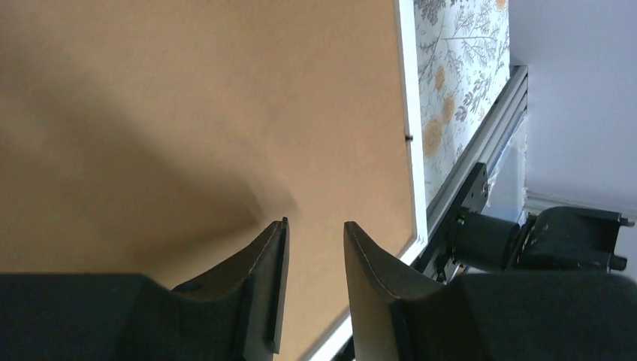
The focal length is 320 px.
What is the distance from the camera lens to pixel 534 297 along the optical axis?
0.032 meters

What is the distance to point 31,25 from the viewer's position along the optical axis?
0.278 feet

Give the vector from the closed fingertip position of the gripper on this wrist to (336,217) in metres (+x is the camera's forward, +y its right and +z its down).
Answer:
(0.048, 0.012, 0.002)

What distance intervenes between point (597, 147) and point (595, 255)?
36.4 centimetres

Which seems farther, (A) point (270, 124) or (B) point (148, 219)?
(A) point (270, 124)

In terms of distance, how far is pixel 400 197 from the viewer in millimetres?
249

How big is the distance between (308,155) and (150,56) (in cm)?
8.6

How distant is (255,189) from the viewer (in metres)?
0.149

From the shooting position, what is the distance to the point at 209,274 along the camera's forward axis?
83 mm

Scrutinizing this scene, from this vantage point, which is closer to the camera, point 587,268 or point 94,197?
point 94,197

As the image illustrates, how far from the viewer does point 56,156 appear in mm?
94

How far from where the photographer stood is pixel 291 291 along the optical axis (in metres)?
0.181

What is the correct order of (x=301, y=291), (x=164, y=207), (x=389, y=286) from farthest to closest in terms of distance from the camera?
(x=301, y=291)
(x=164, y=207)
(x=389, y=286)

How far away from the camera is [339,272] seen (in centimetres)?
21.3

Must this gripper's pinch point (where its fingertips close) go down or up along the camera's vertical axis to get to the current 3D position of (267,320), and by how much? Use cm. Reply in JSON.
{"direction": "down", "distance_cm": 2.2}

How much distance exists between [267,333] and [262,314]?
14 mm

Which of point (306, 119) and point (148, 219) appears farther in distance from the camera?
point (306, 119)

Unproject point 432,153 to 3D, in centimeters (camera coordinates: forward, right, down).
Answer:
(32.1, 11.2, -3.0)

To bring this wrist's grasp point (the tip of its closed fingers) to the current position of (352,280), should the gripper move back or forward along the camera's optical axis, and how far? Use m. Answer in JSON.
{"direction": "back", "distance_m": 0.037}

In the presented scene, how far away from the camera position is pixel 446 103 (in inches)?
12.79

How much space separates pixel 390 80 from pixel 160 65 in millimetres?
147

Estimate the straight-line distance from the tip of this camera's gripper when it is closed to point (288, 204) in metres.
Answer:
0.023

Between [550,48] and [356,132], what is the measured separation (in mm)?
455

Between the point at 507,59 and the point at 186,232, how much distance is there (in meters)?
0.473

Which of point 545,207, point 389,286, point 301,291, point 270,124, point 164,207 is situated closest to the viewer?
point 389,286

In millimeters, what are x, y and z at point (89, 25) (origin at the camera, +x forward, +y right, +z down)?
(93, -67, -46)

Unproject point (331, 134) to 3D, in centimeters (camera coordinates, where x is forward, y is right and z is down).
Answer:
(18.0, 0.6, -2.8)
